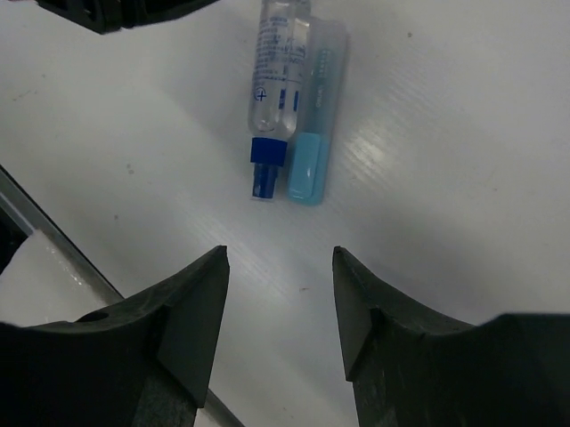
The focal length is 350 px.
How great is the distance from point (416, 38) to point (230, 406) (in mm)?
284

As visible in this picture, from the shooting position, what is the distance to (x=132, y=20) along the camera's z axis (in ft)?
0.264

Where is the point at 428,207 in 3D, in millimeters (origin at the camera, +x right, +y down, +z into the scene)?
(85, -2, 218)

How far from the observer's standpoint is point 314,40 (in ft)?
0.731

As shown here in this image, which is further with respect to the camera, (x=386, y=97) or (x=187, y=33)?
(x=187, y=33)

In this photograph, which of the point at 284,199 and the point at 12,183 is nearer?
the point at 284,199

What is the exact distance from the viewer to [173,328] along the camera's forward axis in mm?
83

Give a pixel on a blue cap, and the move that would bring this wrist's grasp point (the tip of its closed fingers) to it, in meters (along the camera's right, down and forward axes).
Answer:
(268, 151), offset (-0.009, -0.056, 0.070)

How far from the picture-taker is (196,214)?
258 millimetres

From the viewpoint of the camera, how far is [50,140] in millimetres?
292

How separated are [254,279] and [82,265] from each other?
0.151m

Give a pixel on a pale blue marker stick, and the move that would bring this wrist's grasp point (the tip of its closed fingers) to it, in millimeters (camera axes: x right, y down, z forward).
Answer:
(313,115), offset (19, -80, 72)

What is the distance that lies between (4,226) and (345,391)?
31.4 cm

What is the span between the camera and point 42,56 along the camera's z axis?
29.1 centimetres

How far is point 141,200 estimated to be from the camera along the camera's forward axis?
0.270m

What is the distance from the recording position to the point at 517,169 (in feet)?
0.671

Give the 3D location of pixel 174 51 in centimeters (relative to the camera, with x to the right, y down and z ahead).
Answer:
(-8.9, -12.0, 25.9)

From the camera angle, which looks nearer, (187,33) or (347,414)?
(347,414)

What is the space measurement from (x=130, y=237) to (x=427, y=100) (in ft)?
0.776
